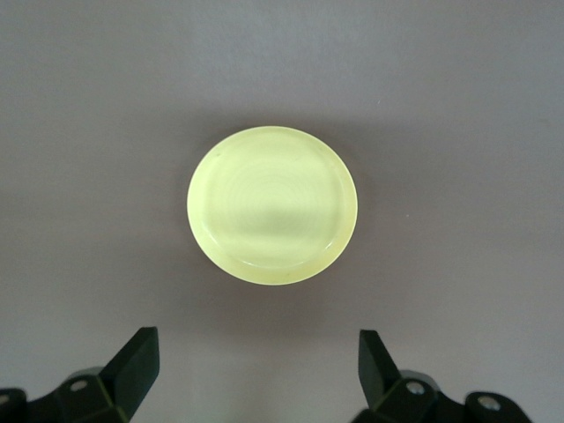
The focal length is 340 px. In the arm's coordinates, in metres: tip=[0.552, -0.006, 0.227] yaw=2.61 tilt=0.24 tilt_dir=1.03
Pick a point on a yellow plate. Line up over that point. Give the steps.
Yellow plate: at (273, 193)
Where the gripper would land: (272, 193)
Error right in the picture ≈ 0.001 m
Error up in the picture ≈ 0.001 m
Picture right, in the arm's axes = (cos(yaw), sin(yaw)) = (cos(2.61), sin(2.61)) = (-0.862, 0.507)
Picture up, in the arm's axes = (-sin(yaw), cos(yaw)) = (-0.507, -0.862)
Move = error right × picture right + error up × picture up = 0.001 × (-0.862, 0.507) + 0.001 × (-0.507, -0.862) = (-0.001, 0.000) m
Goal = tip + move = (0.552, -0.006) + (-0.001, 0.000) = (0.551, -0.006) m
Length of the move = √((-0.001)² + 0.000²) = 0.001 m
Lined up before the move (within 0.02 m)? 0.001 < 0.02, so yes
